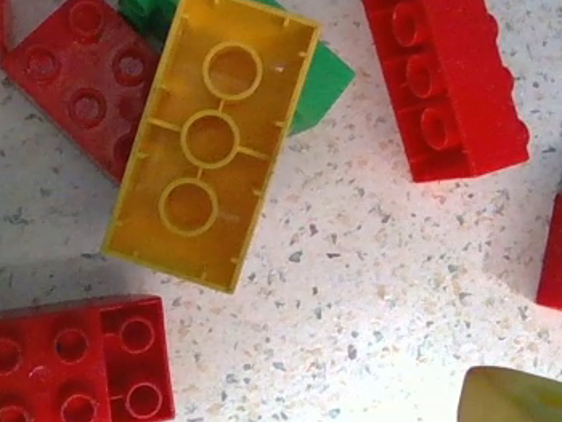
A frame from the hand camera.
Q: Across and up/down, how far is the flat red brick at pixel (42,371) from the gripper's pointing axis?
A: Left by 4.4 centimetres, down by 4.0 centimetres.
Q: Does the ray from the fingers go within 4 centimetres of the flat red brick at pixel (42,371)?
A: No.
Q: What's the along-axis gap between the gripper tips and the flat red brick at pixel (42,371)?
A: About 4.6 centimetres.
